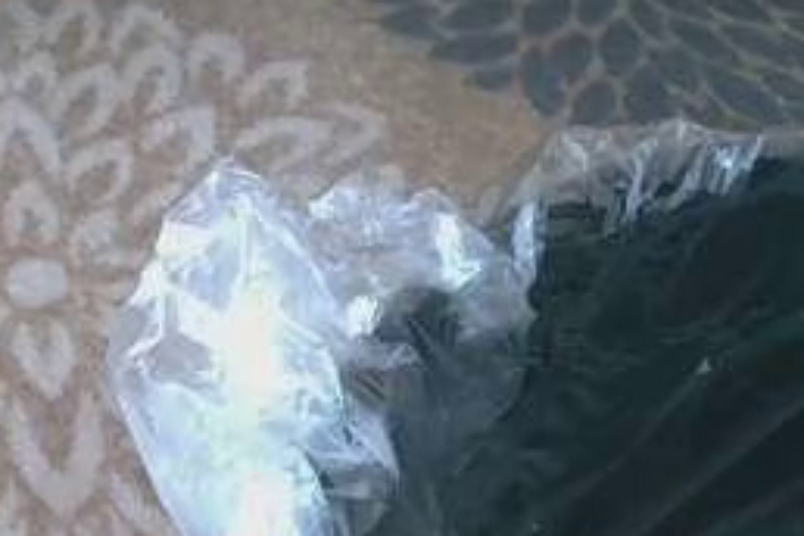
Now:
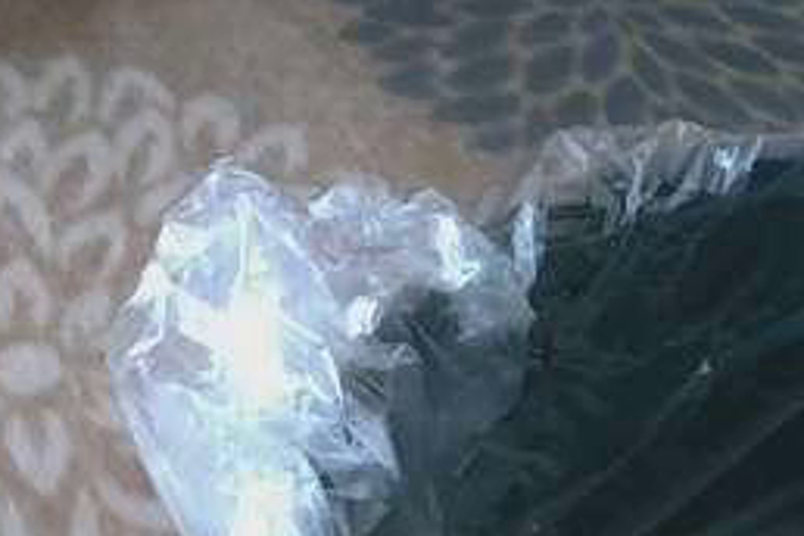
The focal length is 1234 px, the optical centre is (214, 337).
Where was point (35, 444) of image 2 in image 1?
[41, 350]
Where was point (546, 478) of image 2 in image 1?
moved
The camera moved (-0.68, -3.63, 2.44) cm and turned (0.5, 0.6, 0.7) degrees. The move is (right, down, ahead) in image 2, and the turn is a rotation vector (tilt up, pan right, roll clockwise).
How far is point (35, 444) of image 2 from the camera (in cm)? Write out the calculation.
Match in image 1: (41, 350)
Lens distortion: small
Corrected for the turn = (41, 350) rotated by (-0.5, -0.6, -0.7) degrees = (28, 363)
Shift in y = 363 − 444 = -81 px
Pixels from centre = 363 − 337 = 26 px
Depth = (focal length × move down − pixels from centre × move ahead) ÷ shift = (1234 × (-3.63) − 26 × 2.44) ÷ (-81) = (-4479.42 − 63.44) ÷ (-81) = -4542.86 ÷ (-81) = 56.1 cm
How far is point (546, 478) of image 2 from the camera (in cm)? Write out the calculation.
Match in image 1: it moved, so can't triangulate
Depth ≈ 22.9 cm
